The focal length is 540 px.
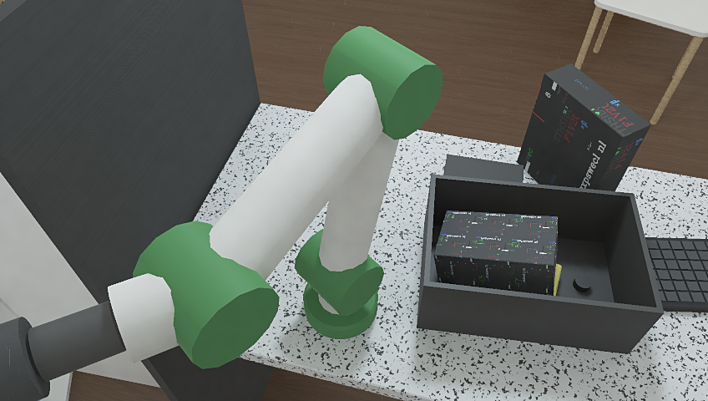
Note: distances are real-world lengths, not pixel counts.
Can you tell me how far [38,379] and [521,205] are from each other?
2.231 feet

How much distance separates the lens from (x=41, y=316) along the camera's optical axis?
137.6 centimetres

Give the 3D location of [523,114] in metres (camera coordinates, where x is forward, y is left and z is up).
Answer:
(2.413, -0.755, 0.384)

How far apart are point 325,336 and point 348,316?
0.049m

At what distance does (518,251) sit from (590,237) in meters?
0.211

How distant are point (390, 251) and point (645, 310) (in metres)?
0.375

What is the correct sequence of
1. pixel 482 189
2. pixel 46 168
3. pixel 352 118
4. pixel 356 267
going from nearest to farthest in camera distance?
1. pixel 352 118
2. pixel 46 168
3. pixel 356 267
4. pixel 482 189

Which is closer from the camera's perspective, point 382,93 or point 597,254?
point 382,93

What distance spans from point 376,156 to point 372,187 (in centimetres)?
4.3

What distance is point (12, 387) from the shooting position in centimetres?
38.0

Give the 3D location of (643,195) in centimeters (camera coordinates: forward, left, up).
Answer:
(96.1, -51.2, 1.0)

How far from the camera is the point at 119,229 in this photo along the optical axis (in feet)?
2.438

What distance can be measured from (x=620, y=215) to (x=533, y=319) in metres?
0.236

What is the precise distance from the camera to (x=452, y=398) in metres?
0.734

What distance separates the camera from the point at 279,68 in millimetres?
2648

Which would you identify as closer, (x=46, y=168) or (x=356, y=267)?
(x=46, y=168)

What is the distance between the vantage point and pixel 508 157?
1.024 meters

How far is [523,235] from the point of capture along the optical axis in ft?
2.528

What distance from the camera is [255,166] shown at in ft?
3.333

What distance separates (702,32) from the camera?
201.1cm

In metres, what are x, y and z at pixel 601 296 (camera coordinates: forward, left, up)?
(0.828, -0.378, -0.146)

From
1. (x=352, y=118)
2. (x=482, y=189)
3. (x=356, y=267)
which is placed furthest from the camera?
(x=482, y=189)
